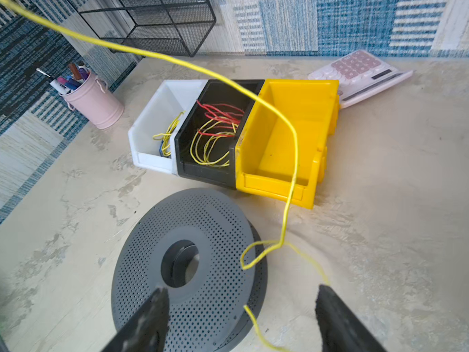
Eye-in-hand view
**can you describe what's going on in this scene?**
a few small open bins, some holding wires, sit on a pale mottled surface near a big grey spool. a yellow cable hangs across the view, and there's a small pink bucket of pens and a wire basket towards the back. dark gripper fingers poke in at the bottom edge.

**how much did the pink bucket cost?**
can't tell from the photo

**Is the grey perforated spool at (202, 218) less than 0.12 m from where the fingers end? Answer yes or no.**
no

**Relative to where the hand is now, is the black bin at (202, 168) left or right?**
left

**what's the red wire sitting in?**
the black bin

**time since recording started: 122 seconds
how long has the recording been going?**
122 seconds

